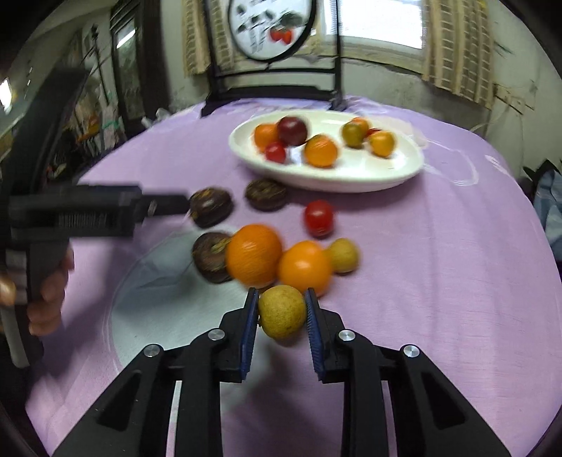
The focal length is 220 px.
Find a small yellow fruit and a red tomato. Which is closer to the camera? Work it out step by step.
Small yellow fruit: at (343, 255), depth ≈ 14.7 cm
Red tomato: at (319, 217), depth ≈ 17.2 cm
Compare the depths: 14.7 < 17.2
Closer to the camera: small yellow fruit
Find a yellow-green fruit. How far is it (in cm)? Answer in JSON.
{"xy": [282, 311], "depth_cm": 10.7}
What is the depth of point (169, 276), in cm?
16.6
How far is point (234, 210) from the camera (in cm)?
21.4
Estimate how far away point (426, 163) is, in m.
0.252
